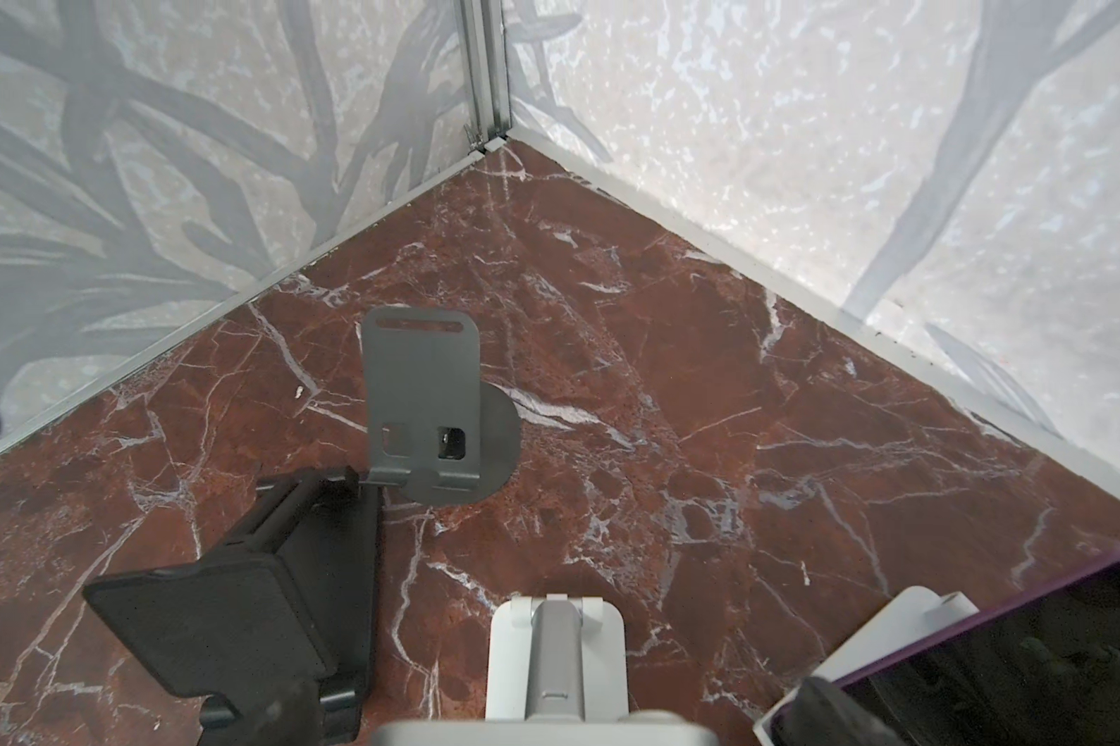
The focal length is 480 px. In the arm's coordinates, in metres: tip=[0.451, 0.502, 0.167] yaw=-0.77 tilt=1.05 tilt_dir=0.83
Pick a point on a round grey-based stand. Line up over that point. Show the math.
Round grey-based stand: pixel (498, 406)
Going straight down, the gripper lands at: (543, 698)
Offset right in the image ≈ -0.036 m
Offset up in the image ≈ 0.170 m
Image right, in the arm's axes = (cos(yaw), sin(yaw)) = (cos(-0.77), sin(-0.77)) = (0.718, -0.696)
Image up, in the arm's axes = (-sin(yaw), cos(yaw)) = (0.696, 0.718)
Move = offset right × image right + offset up × image up = -0.036 × (0.718, -0.696) + 0.170 × (0.696, 0.718) = (0.092, 0.147) m
New position = tip + move = (0.451, 0.502) + (0.092, 0.147) = (0.543, 0.649) m
Length of the move = √(0.092² + 0.147²) = 0.173 m
Already lined up (within 0.02 m)? 0.173 ≥ 0.02, so no
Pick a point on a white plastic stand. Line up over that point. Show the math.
White plastic stand: pixel (512, 620)
Going straight down, the gripper lands at: (543, 698)
Offset right in the image ≈ -0.020 m
Offset up in the image ≈ 0.042 m
Image right, in the arm's axes = (cos(yaw), sin(yaw)) = (cos(-0.77), sin(-0.77)) = (0.718, -0.696)
Image up, in the arm's axes = (-sin(yaw), cos(yaw)) = (0.696, 0.718)
Move = offset right × image right + offset up × image up = -0.020 × (0.718, -0.696) + 0.042 × (0.696, 0.718) = (0.015, 0.044) m
New position = tip + move = (0.451, 0.502) + (0.015, 0.044) = (0.466, 0.546) m
Length of the move = √(0.015² + 0.044²) = 0.046 m
Already lined up (within 0.02 m)? 0.046 ≥ 0.02, so no
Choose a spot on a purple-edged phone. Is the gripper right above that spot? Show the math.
Purple-edged phone: pixel (1071, 702)
Going straight down, the gripper lands at: (543, 698)
Offset right in the image ≈ 0.139 m
Offset up in the image ≈ 0.001 m
Image right, in the arm's axes = (cos(yaw), sin(yaw)) = (cos(-0.77), sin(-0.77)) = (0.718, -0.696)
Image up, in the arm's axes = (-sin(yaw), cos(yaw)) = (0.696, 0.718)
Move = offset right × image right + offset up × image up = 0.139 × (0.718, -0.696) + 0.001 × (0.696, 0.718) = (0.100, -0.096) m
New position = tip + move = (0.451, 0.502) + (0.100, -0.096) = (0.551, 0.406) m
Length of the move = √(0.100² + (-0.096)²) = 0.139 m
Lined up (within 0.02 m)? 0.139 ≥ 0.02, so no
